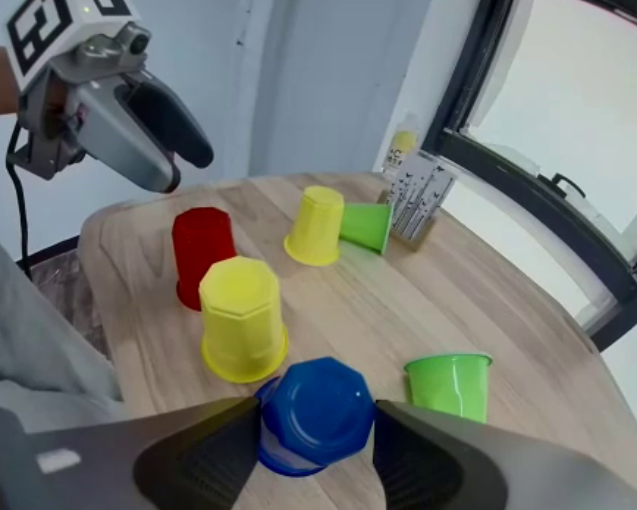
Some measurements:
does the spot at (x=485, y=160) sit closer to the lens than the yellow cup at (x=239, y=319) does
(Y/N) N.
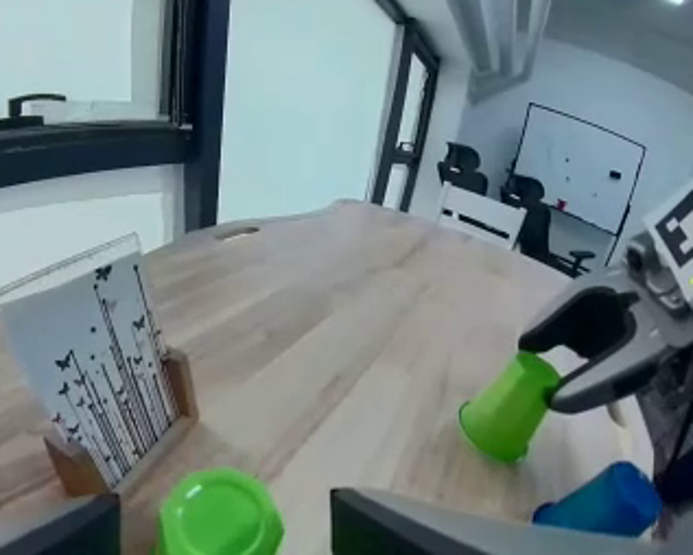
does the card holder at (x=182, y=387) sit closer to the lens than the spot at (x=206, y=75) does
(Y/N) Y.
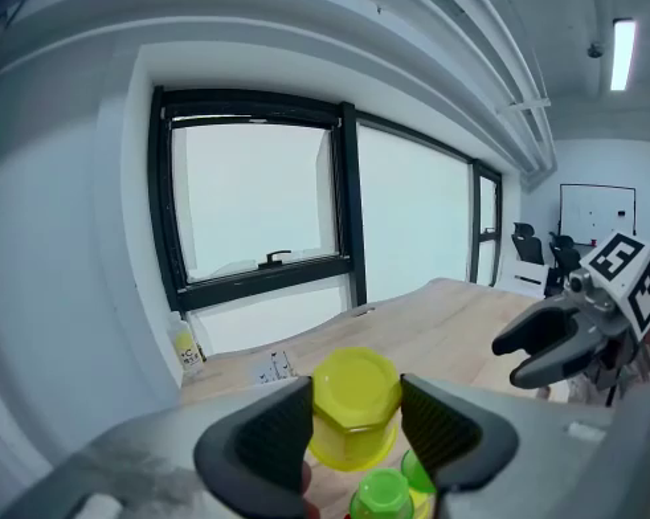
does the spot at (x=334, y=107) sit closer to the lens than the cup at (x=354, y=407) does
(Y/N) N.
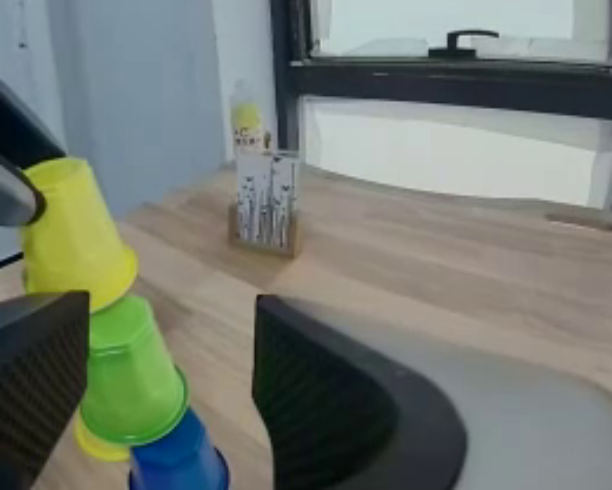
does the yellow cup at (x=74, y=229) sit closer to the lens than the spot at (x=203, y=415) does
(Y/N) Y.
